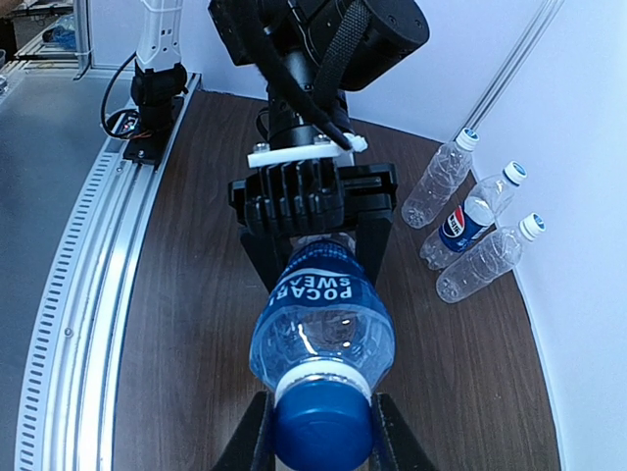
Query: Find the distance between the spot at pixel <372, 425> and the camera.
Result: 0.081 m
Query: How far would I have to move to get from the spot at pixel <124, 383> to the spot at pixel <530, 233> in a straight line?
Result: 0.537 m
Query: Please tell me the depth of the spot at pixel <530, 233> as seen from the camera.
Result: 0.377 m
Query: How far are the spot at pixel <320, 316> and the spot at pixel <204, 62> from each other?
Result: 0.744 m
